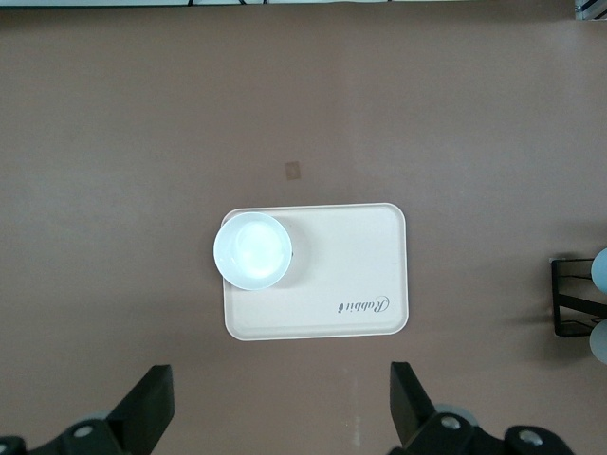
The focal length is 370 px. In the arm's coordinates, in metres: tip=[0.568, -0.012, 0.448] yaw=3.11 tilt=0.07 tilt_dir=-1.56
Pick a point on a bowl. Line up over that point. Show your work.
Bowl: pixel (253, 250)
Going straight down, the gripper lands at: (301, 262)
Error right in the image ≈ -0.078 m
Error up in the image ≈ 0.024 m
Image right, in the arm's axes = (cos(yaw), sin(yaw)) = (cos(3.11), sin(3.11)) = (-1.000, 0.032)
Image up, in the arm's axes = (-sin(yaw), cos(yaw)) = (-0.032, -1.000)
Move = error right × image right + error up × image up = -0.078 × (-1.000, 0.032) + 0.024 × (-0.032, -1.000) = (0.077, -0.026) m
Goal = tip + move = (0.568, -0.012) + (0.077, -0.026) = (0.645, -0.038) m
Distance to move = √(0.077² + (-0.026)²) = 0.081 m
Lined up before the move (within 0.02 m)? 0.081 ≥ 0.02, so no
